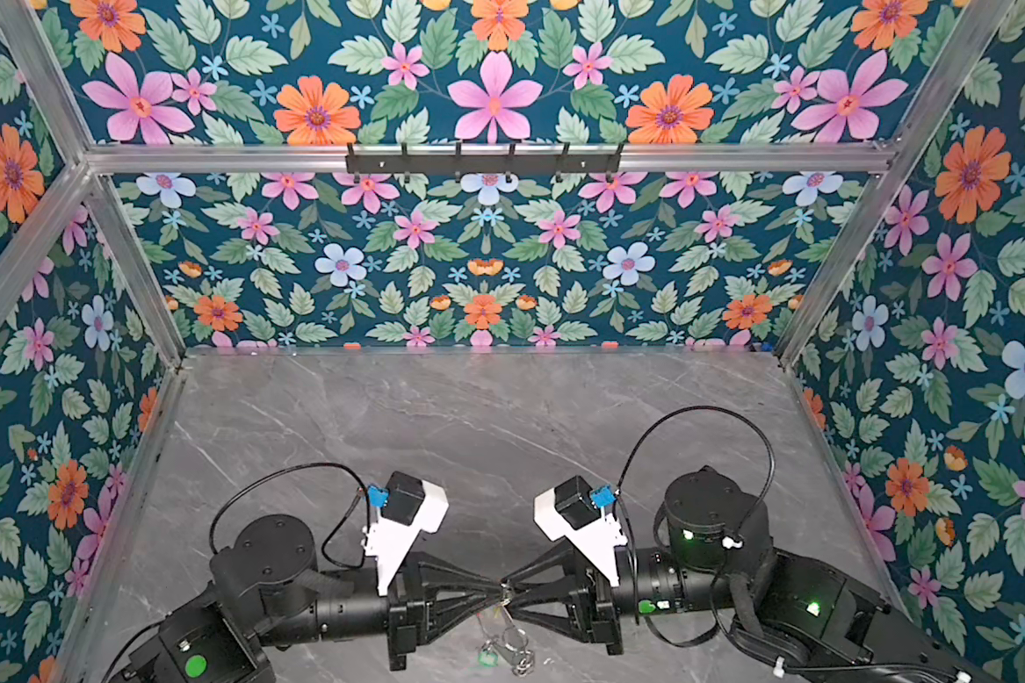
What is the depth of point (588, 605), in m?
0.532
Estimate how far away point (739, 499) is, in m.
0.482
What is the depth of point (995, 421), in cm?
81.2
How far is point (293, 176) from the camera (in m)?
0.994
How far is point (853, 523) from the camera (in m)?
1.054
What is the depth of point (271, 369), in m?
1.213
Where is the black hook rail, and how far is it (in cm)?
(456, 161), 93.6 cm
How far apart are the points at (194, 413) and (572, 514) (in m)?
0.855
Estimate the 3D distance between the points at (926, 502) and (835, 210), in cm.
47.1
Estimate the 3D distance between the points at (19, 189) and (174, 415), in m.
0.442
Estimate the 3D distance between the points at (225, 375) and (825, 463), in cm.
109.3
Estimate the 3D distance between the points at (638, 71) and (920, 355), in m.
0.575
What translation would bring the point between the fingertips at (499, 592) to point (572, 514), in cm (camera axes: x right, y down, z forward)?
5.5, -7.3, -4.1
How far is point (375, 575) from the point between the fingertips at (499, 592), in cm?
11.1
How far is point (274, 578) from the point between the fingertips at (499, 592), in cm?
20.3
